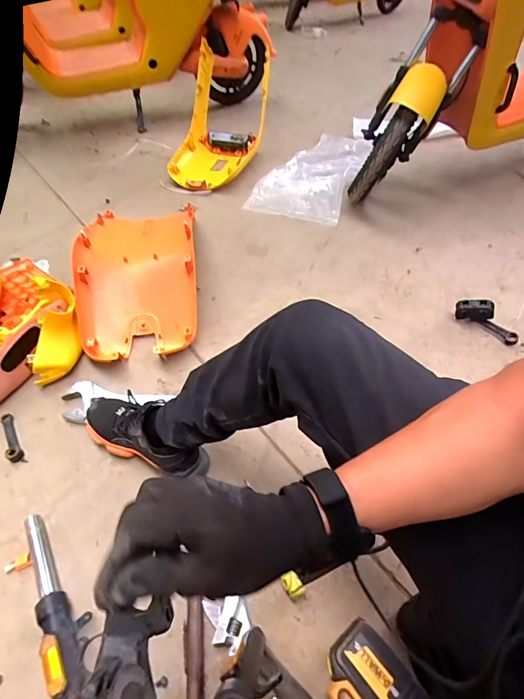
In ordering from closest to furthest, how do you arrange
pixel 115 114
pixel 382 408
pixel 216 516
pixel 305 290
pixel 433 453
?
pixel 216 516 → pixel 433 453 → pixel 382 408 → pixel 305 290 → pixel 115 114

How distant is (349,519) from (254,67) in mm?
2445

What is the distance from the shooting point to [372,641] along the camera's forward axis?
1.656 feet

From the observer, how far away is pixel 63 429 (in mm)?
788

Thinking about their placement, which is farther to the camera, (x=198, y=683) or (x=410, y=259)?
(x=410, y=259)

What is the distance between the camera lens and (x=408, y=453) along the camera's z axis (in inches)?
11.09

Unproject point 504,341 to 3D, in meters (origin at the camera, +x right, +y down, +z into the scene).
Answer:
(0.608, -0.019, 0.943)

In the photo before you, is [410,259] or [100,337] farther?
[410,259]

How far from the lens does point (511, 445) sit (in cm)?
27.0

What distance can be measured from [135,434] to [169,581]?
47.3 centimetres

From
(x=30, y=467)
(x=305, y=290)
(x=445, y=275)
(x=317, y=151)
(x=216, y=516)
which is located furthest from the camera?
(x=317, y=151)

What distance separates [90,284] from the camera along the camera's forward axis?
95.2 centimetres

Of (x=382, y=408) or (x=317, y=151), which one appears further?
(x=317, y=151)

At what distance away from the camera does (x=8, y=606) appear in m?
0.598

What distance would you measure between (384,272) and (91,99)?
1950 millimetres

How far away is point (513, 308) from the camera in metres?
1.027

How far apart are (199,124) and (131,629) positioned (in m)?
1.836

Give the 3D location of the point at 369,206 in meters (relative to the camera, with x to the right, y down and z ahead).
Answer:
(0.383, -0.509, 1.341)

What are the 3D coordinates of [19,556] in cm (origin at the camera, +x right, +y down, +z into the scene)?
(-41.1, 35.0, 63.8)

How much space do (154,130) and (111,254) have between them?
4.139ft

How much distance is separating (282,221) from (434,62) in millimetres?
616

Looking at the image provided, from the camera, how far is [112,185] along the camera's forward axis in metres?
1.527

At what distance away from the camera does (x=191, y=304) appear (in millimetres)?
943
